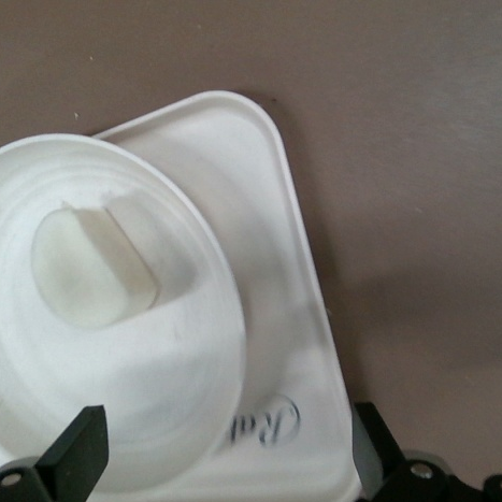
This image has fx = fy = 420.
### how wide the bun is (centimetres)? No need to be exact. Tell me briefly.
About 6 centimetres, judging by the image.

### I'd like the distance from the camera to the bun. (in centimetres) No need to be exact. Tell me briefly.
Maybe 22 centimetres.

